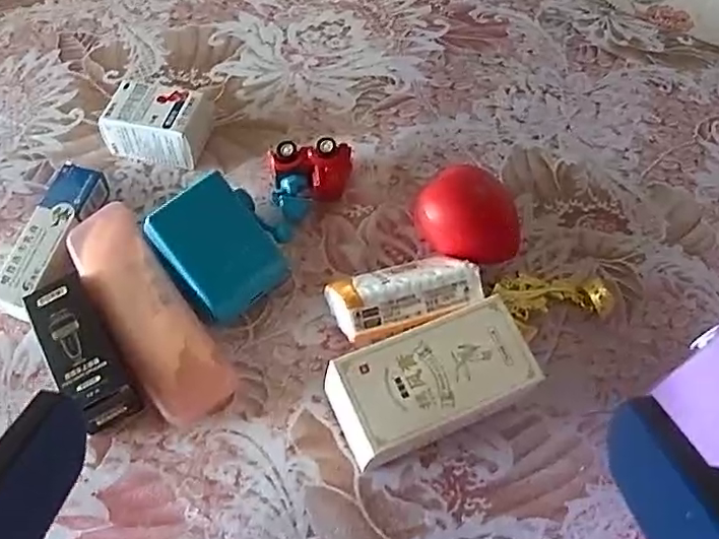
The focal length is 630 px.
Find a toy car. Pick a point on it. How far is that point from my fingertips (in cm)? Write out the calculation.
Where the fingertips would meet: pixel (353, 396), depth ≈ 12.9 cm
Toy car: pixel (324, 164), depth ≈ 39.5 cm
Ahead = object depth − fingertip depth = 39.5 − 12.9 = 26.6 cm
Right of the fingertips ≈ -1.6 cm
Down from the fingertips ≈ -7.4 cm
Straight-line distance = √(ahead² + right² + down²) = √(26.6² + (-1.6)² + (-7.4)²) = 27.7 cm
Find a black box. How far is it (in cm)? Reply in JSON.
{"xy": [86, 366], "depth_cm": 30.6}
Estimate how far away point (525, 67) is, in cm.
49.0
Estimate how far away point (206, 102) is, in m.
0.422
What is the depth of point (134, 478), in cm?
30.5
